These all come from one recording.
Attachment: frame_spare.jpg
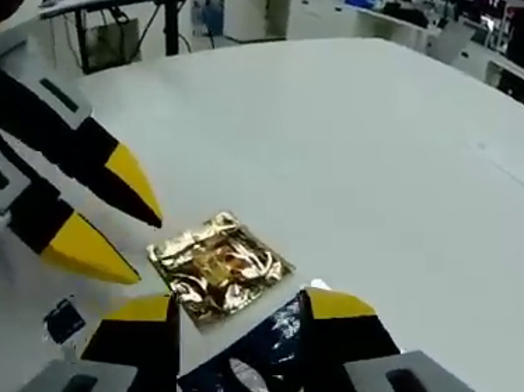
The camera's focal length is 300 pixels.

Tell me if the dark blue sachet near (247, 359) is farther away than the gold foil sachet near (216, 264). no
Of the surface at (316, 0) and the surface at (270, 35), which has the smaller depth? the surface at (316, 0)
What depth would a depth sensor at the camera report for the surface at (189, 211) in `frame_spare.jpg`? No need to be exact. 20 cm
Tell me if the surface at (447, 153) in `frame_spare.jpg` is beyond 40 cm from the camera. no
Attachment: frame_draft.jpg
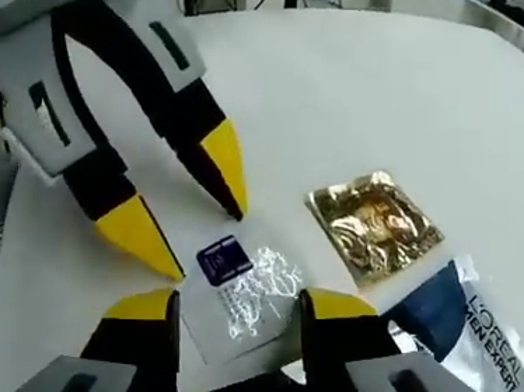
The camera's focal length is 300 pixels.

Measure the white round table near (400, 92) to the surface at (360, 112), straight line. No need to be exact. 7 cm
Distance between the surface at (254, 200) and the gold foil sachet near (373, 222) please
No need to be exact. 7 cm
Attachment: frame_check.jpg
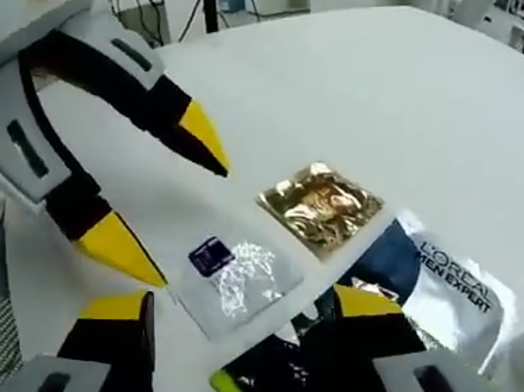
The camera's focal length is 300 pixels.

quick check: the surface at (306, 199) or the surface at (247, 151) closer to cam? the surface at (306, 199)
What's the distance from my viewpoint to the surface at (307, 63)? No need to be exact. 37 cm
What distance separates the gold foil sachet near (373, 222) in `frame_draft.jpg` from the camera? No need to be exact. 16 cm
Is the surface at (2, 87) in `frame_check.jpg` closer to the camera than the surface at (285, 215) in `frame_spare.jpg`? yes
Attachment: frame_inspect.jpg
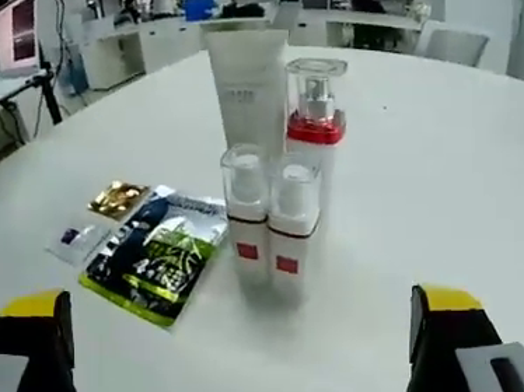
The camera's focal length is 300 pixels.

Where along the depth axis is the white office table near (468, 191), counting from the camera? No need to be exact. 31 cm
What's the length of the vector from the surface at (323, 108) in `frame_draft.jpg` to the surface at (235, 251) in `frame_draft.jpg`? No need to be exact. 15 cm
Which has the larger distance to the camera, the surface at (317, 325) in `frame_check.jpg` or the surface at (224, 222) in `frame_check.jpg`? the surface at (224, 222) in `frame_check.jpg`
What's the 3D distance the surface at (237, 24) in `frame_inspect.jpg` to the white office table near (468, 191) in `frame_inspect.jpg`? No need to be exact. 275 cm
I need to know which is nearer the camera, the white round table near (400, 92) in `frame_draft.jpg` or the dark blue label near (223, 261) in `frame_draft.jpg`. the dark blue label
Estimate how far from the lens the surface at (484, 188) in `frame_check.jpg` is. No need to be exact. 21 cm
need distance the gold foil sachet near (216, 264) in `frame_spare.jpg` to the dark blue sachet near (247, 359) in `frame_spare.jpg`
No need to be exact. 6 cm
